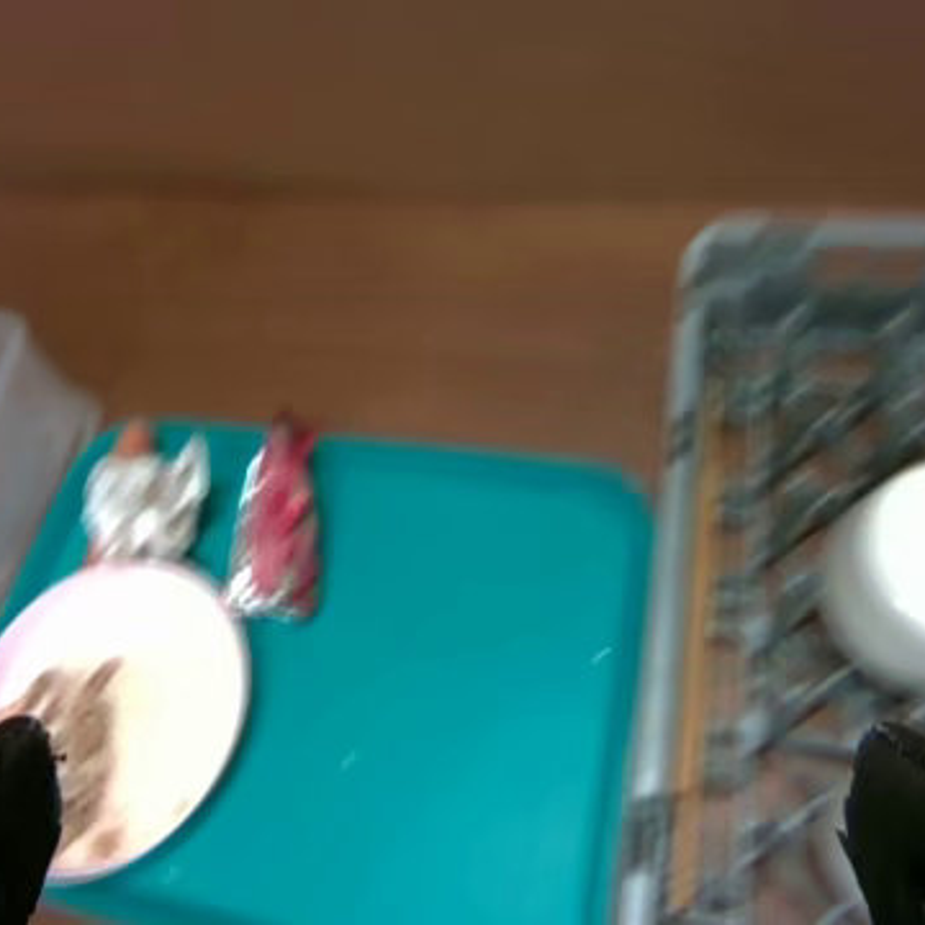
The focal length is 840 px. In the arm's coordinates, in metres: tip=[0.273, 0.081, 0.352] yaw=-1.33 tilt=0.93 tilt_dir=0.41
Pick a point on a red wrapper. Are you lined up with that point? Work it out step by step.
Red wrapper: at (271, 589)
Where the gripper would land, going straight down: (610, 863)
Offset right in the image ~ -0.187 m
Offset up in the image ~ 0.148 m
Image right, in the arm's axes = (cos(yaw), sin(yaw)) = (cos(-1.33), sin(-1.33)) = (0.238, -0.971)
Image up, in the arm's axes = (-sin(yaw), cos(yaw)) = (0.971, 0.238)
Move = offset right * image right + offset up * image up = -0.187 * (0.238, -0.971) + 0.148 * (0.971, 0.238) = (0.099, 0.217) m
Goal = tip + move = (0.273, 0.081) + (0.099, 0.217) = (0.372, 0.298) m
Distance to move = sqrt(0.099**2 + 0.217**2) = 0.239 m
Lined up (within 0.02 m)? 0.239 >= 0.02, so no
